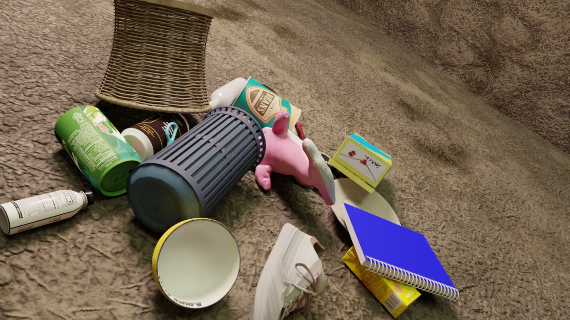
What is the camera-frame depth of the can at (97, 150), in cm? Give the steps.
Edges: (61, 115), (125, 192)
Actual span across the line of sight ≈ 16.1 cm
Span in the image = √((125 - 61)² + (192 - 115)²) = 100 px
Focal length ≈ 410 px
Depth = focal length · actual span / span in the image = 410 · 16.1 / 100 = 66.0 cm
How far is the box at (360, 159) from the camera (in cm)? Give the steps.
Edges: (340, 146), (383, 177)
Actual span across the line of sight ≈ 12.6 cm
Span in the image = √((383 - 340)² + (177 - 146)²) = 53 px
Depth = focal length · actual span / span in the image = 410 · 12.6 / 53 = 97.5 cm
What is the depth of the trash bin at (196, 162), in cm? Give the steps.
Edges: (136, 216), (259, 124)
Actual span across the line of sight ≈ 25.9 cm
Span in the image = √((259 - 136)² + (216 - 124)²) = 154 px
Depth = focal length · actual span / span in the image = 410 · 25.9 / 154 = 69.0 cm
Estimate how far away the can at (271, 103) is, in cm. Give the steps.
Edges: (242, 90), (294, 126)
Actual span across the line of sight ≈ 14.9 cm
Span in the image = √((294 - 242)² + (126 - 90)²) = 63 px
Depth = focal length · actual span / span in the image = 410 · 14.9 / 63 = 97.0 cm
